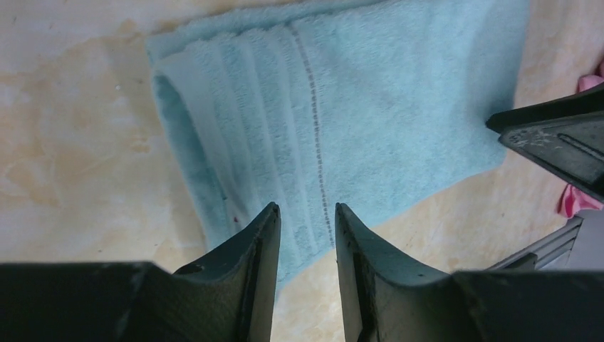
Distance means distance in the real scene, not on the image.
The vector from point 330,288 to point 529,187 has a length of 35.1 centimetres.
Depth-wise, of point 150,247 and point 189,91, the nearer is point 189,91.
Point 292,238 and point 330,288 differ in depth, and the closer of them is point 292,238.
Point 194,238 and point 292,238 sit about 6.0 centimetres from each other.
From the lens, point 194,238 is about 17.8 centimetres away.
